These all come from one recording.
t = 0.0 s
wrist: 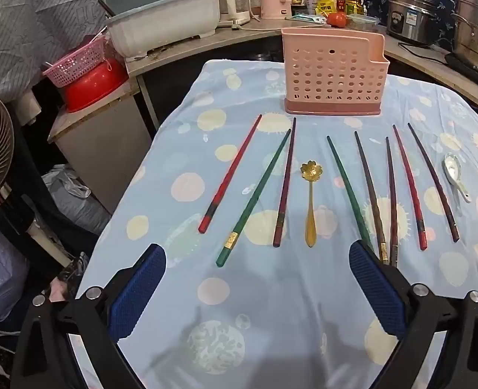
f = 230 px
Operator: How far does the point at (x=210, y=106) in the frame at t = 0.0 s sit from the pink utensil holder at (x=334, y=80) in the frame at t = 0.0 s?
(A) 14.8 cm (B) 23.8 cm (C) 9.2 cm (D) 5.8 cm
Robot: (B)
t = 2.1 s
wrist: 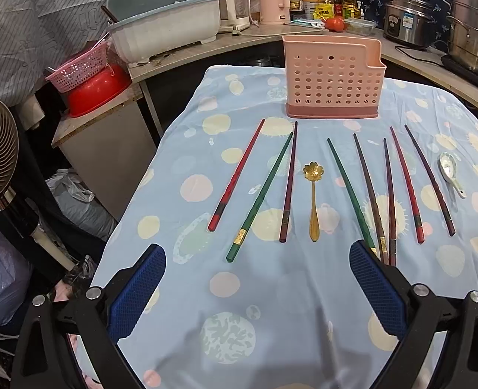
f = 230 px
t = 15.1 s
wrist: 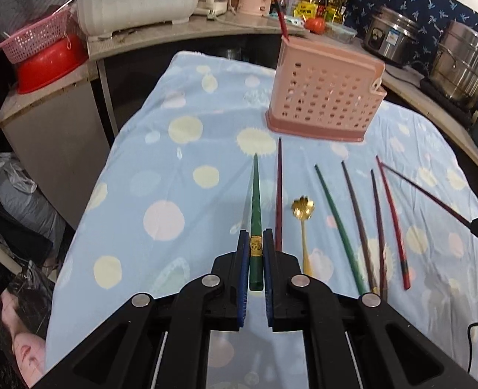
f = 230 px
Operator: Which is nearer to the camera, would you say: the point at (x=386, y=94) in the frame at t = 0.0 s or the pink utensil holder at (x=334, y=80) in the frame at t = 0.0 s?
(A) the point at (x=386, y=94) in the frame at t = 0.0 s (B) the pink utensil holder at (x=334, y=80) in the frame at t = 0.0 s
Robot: (B)
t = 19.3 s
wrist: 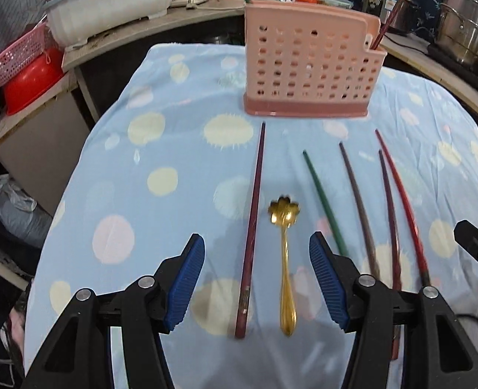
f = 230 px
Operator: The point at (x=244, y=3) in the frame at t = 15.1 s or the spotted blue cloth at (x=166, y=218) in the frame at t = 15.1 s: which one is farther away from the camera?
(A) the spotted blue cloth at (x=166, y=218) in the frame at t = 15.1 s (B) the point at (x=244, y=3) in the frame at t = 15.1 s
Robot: (B)
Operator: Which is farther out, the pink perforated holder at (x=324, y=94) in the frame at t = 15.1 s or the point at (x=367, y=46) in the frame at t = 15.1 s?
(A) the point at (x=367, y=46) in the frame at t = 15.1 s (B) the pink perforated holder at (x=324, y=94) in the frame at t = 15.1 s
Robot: (A)
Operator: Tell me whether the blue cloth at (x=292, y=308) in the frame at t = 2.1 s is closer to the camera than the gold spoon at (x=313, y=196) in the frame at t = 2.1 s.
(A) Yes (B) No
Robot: (A)
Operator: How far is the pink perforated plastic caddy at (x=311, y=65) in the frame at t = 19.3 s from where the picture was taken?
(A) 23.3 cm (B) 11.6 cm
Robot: (A)
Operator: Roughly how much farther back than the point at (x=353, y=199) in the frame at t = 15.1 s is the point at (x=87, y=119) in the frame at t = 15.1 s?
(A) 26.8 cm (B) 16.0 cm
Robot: (A)
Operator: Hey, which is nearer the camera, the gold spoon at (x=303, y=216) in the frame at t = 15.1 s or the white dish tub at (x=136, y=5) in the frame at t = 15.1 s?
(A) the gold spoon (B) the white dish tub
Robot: (A)
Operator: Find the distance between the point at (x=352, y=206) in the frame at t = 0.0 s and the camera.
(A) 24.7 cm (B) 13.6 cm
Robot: (A)
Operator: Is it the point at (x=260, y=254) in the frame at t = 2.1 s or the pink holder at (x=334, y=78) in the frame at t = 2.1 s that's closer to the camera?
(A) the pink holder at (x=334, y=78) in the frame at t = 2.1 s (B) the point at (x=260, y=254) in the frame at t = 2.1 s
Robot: (B)
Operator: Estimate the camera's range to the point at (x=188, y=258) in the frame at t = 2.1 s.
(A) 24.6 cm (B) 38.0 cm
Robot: (A)
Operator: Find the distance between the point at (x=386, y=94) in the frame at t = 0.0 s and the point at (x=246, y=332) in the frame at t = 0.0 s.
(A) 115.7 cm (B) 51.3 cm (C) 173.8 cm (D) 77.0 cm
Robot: (B)
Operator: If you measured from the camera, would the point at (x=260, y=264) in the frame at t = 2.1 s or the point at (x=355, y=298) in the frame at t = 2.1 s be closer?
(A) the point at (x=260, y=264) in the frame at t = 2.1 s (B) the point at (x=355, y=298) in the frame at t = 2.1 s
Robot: (B)
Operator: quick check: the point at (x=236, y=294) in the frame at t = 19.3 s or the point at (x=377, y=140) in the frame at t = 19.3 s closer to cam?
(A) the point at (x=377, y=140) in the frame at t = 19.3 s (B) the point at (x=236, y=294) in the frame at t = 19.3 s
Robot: (B)
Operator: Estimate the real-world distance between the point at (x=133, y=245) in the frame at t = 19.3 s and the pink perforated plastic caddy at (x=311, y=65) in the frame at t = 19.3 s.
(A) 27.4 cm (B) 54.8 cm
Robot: (A)
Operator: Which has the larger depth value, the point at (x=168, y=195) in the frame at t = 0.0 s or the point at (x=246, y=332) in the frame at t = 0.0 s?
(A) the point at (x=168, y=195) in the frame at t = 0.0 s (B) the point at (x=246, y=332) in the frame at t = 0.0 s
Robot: (A)
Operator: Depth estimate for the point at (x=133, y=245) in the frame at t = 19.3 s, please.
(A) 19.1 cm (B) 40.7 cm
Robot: (A)
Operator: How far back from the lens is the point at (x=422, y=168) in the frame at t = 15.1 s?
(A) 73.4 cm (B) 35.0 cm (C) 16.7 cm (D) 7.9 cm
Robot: (B)
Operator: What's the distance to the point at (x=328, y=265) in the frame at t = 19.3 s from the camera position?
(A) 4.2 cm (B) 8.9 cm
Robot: (B)
